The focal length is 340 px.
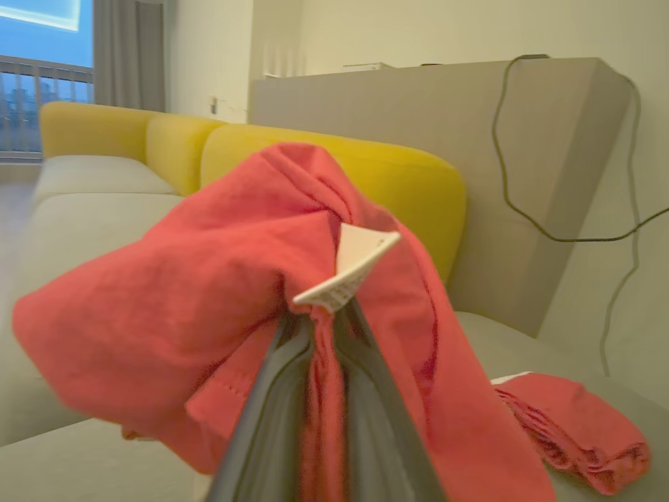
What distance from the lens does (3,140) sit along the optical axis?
272.3 centimetres

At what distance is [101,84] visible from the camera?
285.4 cm

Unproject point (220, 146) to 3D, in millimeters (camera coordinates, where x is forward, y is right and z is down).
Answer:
(1305, -437, -400)

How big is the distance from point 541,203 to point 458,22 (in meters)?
0.737

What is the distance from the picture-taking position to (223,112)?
2023 mm

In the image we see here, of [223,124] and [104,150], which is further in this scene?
[104,150]

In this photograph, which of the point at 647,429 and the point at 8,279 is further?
the point at 8,279

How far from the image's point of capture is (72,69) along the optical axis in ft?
9.339

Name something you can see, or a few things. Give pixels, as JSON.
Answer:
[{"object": "white label", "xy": [355, 268]}]

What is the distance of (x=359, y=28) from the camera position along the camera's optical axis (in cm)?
146.5

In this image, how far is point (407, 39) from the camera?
1276 millimetres

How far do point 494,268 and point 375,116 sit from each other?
586 mm

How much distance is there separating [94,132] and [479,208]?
8.293ft

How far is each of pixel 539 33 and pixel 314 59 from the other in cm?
109.0

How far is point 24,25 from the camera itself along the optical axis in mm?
2599

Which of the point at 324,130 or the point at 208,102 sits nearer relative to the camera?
the point at 324,130

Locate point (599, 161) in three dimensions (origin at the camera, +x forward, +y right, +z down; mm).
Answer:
(775, 592, -200)

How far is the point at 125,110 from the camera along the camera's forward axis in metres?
2.352
